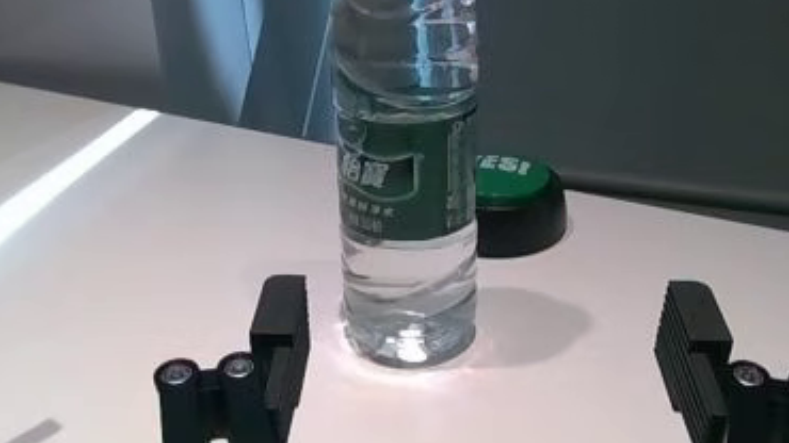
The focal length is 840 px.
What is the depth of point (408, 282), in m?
0.36
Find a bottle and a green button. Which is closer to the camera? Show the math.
Bottle: at (404, 13), depth ≈ 31.0 cm
Green button: at (512, 179), depth ≈ 47.6 cm
Compare the depths: 31.0 < 47.6
Closer to the camera: bottle
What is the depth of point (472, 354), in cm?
38.9
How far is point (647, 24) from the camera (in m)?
0.96
